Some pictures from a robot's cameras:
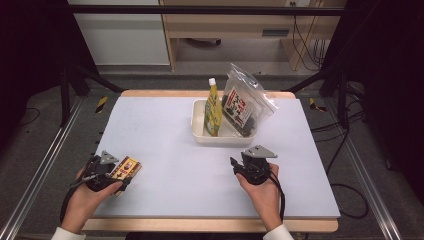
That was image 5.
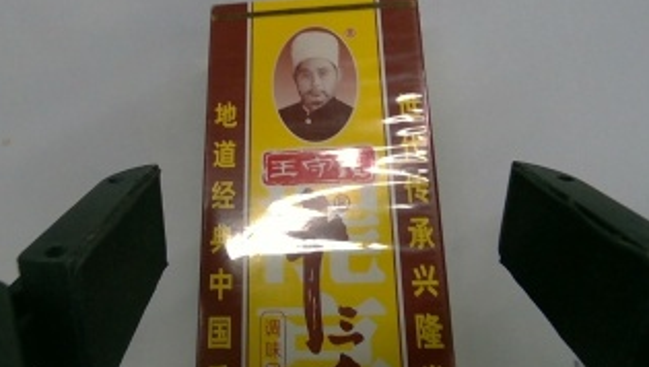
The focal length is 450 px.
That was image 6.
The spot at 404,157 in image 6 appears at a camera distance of 11 cm.
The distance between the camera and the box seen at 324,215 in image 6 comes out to 11 cm.
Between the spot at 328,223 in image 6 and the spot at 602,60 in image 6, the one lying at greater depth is the spot at 602,60 in image 6.
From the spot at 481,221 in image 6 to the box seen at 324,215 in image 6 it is 5 cm.
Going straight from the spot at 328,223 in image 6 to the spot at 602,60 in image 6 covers 10 cm.
